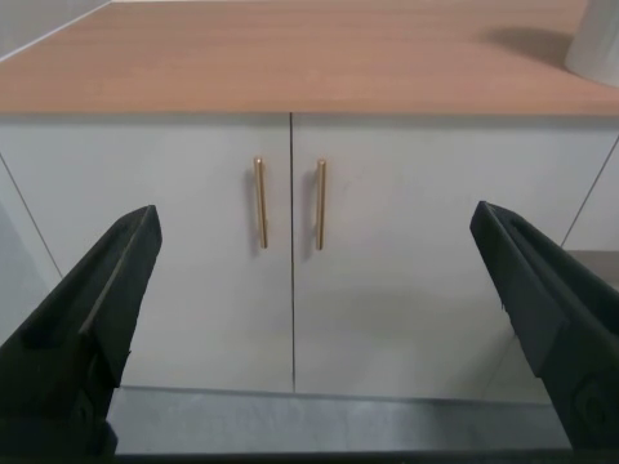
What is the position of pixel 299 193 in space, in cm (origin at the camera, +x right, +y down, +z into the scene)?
(-1.4, -4.9, 55.0)

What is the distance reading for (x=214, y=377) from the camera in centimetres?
85.0

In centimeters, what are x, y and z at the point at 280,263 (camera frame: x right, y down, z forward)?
(-4.5, 4.7, 63.5)

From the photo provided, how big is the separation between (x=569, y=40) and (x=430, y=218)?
0.34 m

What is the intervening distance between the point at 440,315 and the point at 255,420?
0.51 meters

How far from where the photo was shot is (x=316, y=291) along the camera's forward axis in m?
0.68

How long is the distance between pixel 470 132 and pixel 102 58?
490 millimetres

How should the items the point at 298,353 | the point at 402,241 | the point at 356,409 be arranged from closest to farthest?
the point at 402,241 → the point at 298,353 → the point at 356,409

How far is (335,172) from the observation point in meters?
0.53

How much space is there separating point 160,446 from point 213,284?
18.78 inches

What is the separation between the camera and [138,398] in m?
0.98

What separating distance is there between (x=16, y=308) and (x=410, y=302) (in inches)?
23.73

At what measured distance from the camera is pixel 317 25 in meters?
0.75

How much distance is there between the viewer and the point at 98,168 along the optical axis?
0.52 m

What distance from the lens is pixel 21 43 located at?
605 millimetres

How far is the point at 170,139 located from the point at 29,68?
0.766 ft

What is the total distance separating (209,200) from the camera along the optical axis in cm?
55.6

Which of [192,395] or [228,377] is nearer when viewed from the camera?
[228,377]

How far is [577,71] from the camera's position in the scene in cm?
51.9

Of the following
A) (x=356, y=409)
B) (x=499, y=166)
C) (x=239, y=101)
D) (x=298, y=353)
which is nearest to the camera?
(x=239, y=101)

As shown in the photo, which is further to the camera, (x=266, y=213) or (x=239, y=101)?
(x=266, y=213)

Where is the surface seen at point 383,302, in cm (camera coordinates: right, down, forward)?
(11.7, 11.2, 69.1)

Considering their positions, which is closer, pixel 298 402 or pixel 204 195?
pixel 204 195
